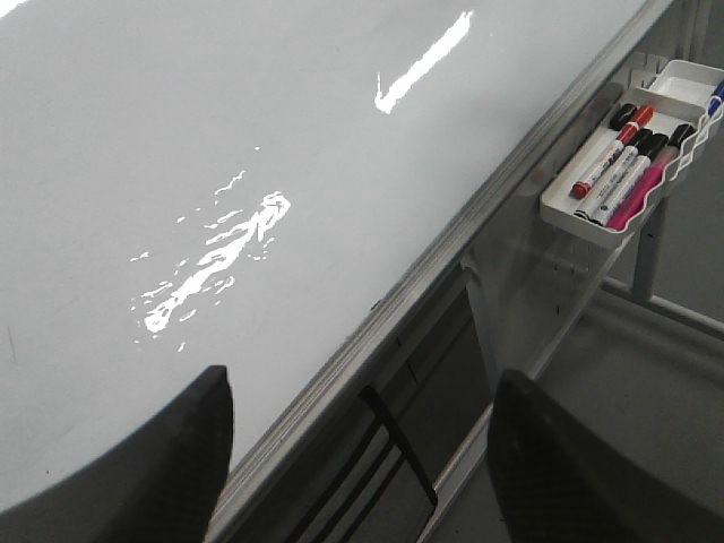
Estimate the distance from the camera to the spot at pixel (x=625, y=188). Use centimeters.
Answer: 54.0 centimeters
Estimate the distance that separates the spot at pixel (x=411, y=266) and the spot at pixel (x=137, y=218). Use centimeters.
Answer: 16.4 centimeters
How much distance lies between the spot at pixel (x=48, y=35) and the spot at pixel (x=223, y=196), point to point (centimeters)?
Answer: 11.2 centimeters
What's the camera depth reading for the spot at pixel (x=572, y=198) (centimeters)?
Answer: 55.3 centimeters
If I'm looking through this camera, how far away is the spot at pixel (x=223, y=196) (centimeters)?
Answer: 30.8 centimeters
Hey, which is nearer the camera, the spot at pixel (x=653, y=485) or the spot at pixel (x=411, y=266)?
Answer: the spot at pixel (x=653, y=485)
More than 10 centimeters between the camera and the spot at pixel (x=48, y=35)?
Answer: yes
